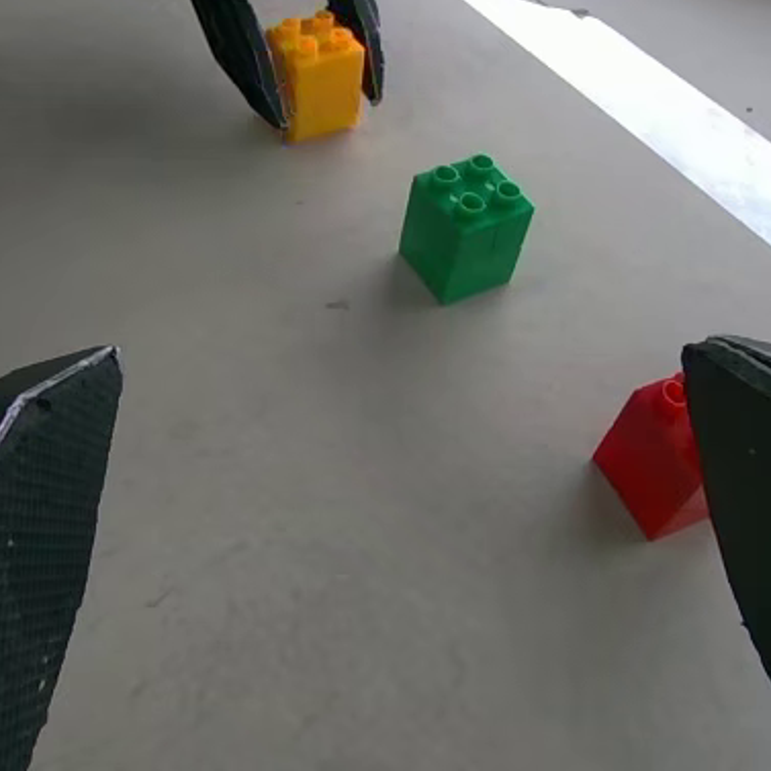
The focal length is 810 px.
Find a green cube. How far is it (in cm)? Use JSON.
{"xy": [467, 213], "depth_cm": 26.2}
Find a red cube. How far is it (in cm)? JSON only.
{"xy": [645, 455], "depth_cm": 22.6}
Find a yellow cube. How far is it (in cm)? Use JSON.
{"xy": [318, 56], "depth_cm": 31.6}
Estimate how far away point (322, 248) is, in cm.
29.8
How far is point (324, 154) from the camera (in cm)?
33.4
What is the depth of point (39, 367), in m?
0.090
